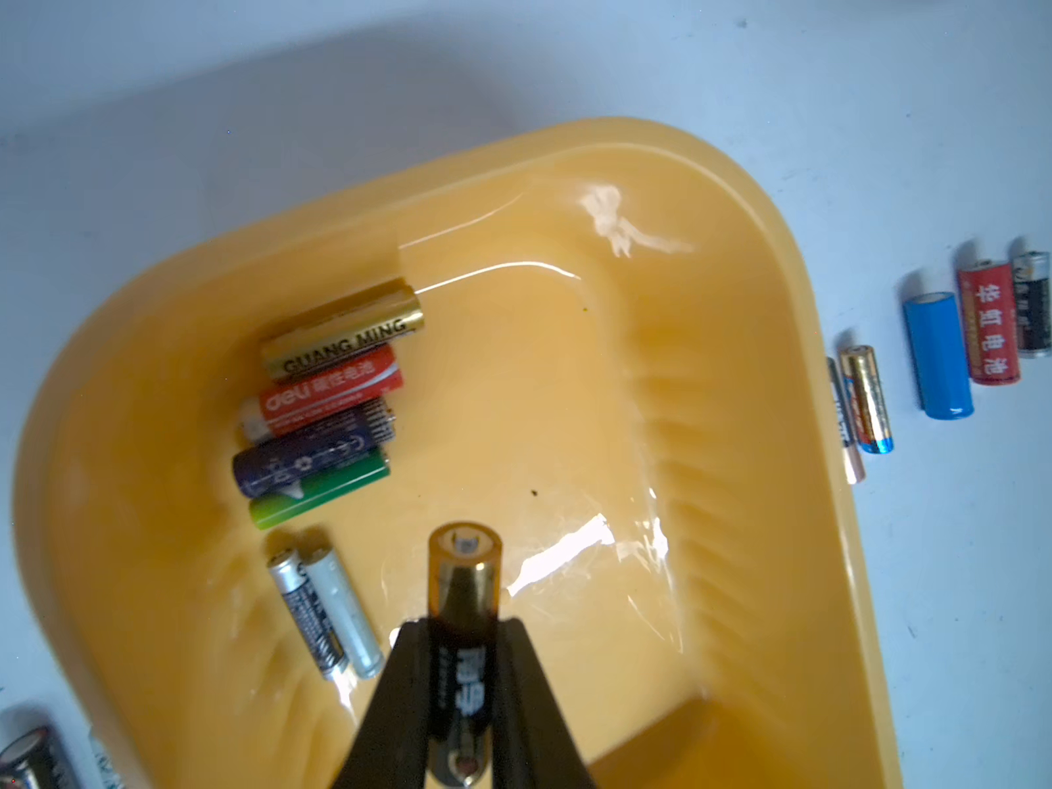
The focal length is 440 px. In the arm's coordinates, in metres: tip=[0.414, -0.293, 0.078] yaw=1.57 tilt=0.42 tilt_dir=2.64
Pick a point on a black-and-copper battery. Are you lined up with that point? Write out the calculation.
Black-and-copper battery: at (464, 573)
Going straight down, the gripper lands at: (465, 637)
Offset right in the image ≈ -0.003 m
Offset up in the image ≈ 0.022 m
Image right, in the arm's axes = (cos(yaw), sin(yaw)) = (cos(1.57), sin(1.57)) = (0.001, 1.000)
Image up, in the arm's axes = (-sin(yaw), cos(yaw)) = (-1.000, 0.001)
Move = offset right * image right + offset up * image up = -0.003 * (0.001, 1.000) + 0.022 * (-1.000, 0.001) = (-0.022, -0.003) m
New position = tip + move = (0.414, -0.293) + (-0.022, -0.003) = (0.392, -0.296) m
Length of the move = sqrt((-0.022)^2 + (-0.003)^2) = 0.022 m
Lined up (within 0.02 m)? 0.022 >= 0.02, so no
